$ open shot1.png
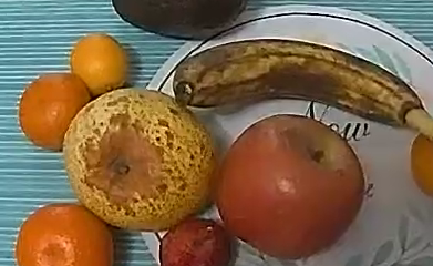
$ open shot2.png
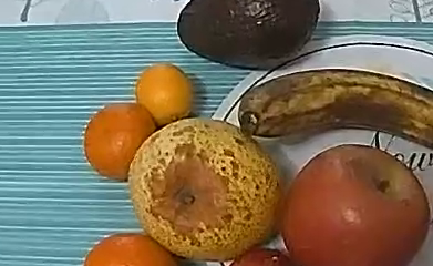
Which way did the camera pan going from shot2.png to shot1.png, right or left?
Right
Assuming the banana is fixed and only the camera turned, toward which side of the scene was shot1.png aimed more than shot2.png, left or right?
Right
